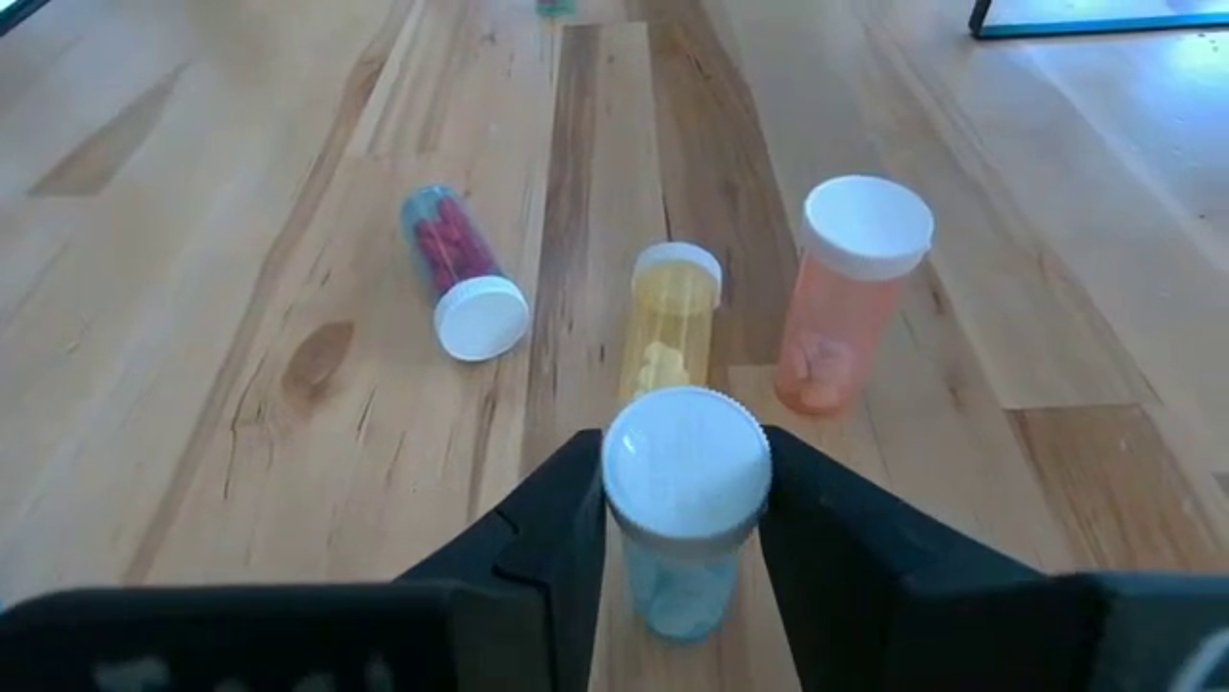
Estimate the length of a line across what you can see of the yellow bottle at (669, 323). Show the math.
True span ≈ 2.5 cm
Opposite edges: (628, 318), (712, 329)
Apparent span = sqrt((712 - 628)^2 + (329 - 318)^2) = 85 px
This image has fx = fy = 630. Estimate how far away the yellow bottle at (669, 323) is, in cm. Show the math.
Distance from the camera = focal length * true span / apparent span = 630 * 2.5 / 85 = 18.5 cm
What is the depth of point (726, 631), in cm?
13.6
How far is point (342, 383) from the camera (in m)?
0.18
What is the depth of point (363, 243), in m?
0.22
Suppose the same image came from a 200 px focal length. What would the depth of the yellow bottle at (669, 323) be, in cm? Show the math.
Distance from the camera = focal length * true span / apparent span = 200 * 2.5 / 85 = 5.9 cm
